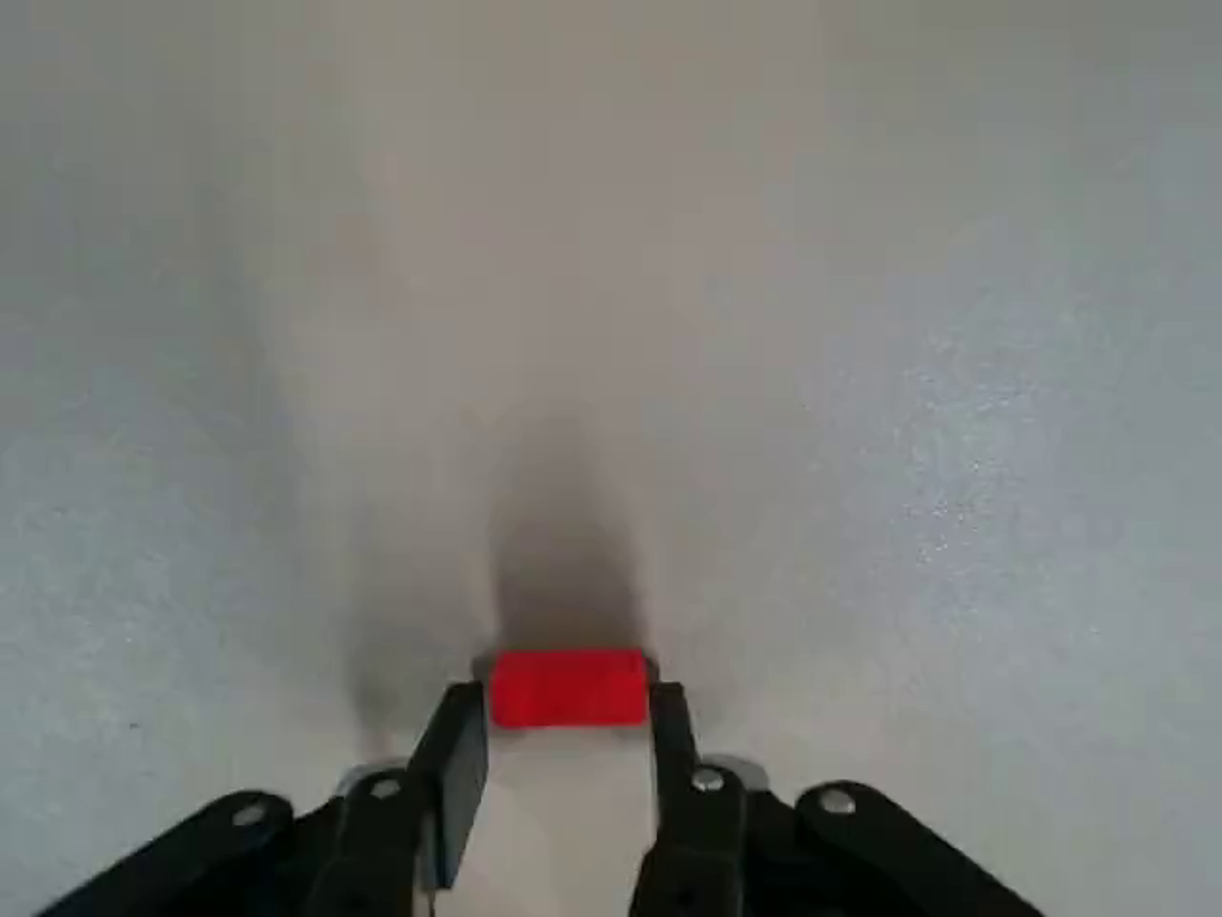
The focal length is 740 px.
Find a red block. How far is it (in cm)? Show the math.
Pixel: (569, 686)
Opposite edges: (489, 691), (645, 686)
Size in pixels = √((645 − 489)² + (691 − 686)²) = 156 px
Real size ≈ 3.1 cm
Depth = focal length × real size ÷ size in pixels = 740 × 3.1 ÷ 156 = 14.7 cm
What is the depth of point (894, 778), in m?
0.167
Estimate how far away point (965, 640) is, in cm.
16.1
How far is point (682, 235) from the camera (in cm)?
14.5
